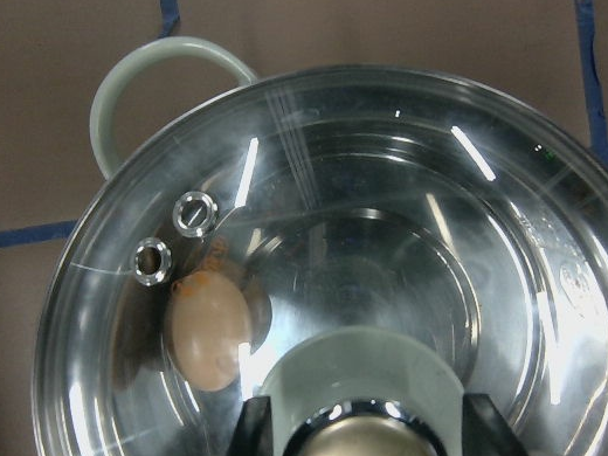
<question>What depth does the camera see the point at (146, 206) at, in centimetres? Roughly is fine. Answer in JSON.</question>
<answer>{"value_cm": 21}</answer>
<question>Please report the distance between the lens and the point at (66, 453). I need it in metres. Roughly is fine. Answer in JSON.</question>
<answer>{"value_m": 0.21}</answer>
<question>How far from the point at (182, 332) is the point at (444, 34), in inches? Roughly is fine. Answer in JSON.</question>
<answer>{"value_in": 9}</answer>
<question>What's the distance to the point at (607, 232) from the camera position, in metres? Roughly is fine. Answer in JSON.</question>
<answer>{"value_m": 0.19}</answer>
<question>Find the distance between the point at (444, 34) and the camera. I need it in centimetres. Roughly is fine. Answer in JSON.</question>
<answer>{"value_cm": 31}</answer>
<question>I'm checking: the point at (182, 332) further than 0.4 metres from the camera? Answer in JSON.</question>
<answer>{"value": false}</answer>
